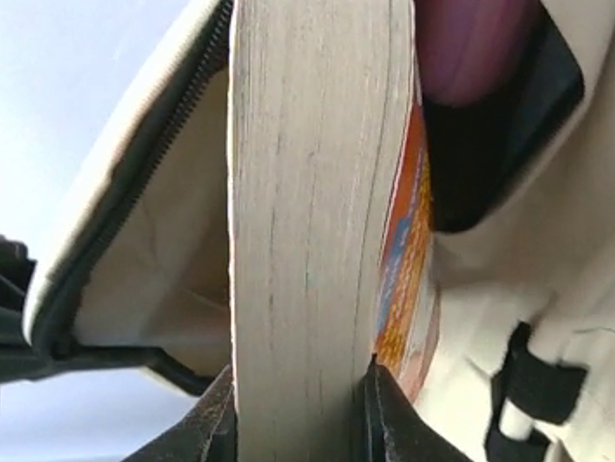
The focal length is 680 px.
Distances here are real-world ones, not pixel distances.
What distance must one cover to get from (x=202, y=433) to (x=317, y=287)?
1.31 inches

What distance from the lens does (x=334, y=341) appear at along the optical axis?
0.124 meters

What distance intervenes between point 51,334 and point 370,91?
152mm

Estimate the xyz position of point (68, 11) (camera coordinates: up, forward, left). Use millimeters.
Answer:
(180, 587, 196)

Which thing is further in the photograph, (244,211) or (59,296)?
(59,296)

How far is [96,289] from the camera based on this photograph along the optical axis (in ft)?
0.745

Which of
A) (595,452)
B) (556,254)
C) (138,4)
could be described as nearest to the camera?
(595,452)

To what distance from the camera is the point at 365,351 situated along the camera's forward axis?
0.417ft

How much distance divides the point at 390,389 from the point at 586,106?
0.112m

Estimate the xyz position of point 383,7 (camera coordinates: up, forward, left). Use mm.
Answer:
(39, 123, -14)

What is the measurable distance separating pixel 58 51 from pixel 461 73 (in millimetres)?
464

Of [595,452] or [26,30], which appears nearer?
[595,452]

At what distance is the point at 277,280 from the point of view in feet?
0.387

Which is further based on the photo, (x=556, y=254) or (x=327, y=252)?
(x=556, y=254)

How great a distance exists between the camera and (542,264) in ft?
0.761

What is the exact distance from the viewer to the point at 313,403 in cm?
12.3

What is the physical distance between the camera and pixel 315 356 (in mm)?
122

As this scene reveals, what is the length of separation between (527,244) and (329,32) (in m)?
0.145

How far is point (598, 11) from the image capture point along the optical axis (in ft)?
0.565

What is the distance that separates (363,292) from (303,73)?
4.0 cm

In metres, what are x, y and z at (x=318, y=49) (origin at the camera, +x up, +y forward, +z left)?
(0.031, 0.119, -0.002)

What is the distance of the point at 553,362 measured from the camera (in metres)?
0.211

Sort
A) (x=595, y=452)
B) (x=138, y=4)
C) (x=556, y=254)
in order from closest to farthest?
(x=595, y=452) < (x=556, y=254) < (x=138, y=4)
